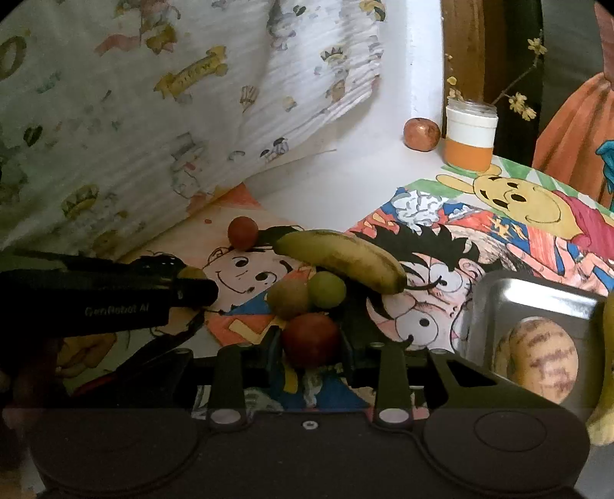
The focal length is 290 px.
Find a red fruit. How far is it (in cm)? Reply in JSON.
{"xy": [310, 338], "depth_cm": 13.2}
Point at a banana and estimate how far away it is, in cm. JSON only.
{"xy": [352, 257], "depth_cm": 19.9}
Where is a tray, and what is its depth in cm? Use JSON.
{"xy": [506, 298], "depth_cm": 18.0}
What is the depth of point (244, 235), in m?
0.25
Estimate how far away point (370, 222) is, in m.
0.28
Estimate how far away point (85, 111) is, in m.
0.14
